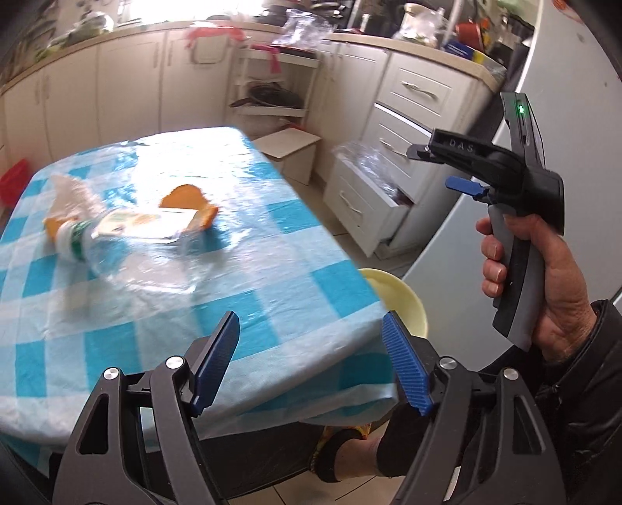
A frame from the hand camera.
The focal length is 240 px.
Input: How far from the camera would you say the blue-checked table at pixel <272, 272> is, in millimeters?
Output: 222 millimetres.
Input: What's the camera's distance to point <319, 49>, in millimeters?
Output: 849 millimetres.
Input: Tell me the distance between point <235, 292> and the blue-checked table at pixel <272, 272>. Report lengths in millimeters.
Output: 41 millimetres.
Input: Which is at a greater distance from the camera, point <235, 292> or point <352, 179>?
Output: Point <352, 179>.
Input: Say the depth of point <316, 321>. Report lengths in millimeters.
Output: 194 millimetres.
Input: How far away does point <336, 335> sit from the point where this was shot, in millimeters?
Output: 187 millimetres.
Input: What's the spatial distance between point <316, 321> and point <203, 243>, in millimeters?
Output: 136 millimetres.
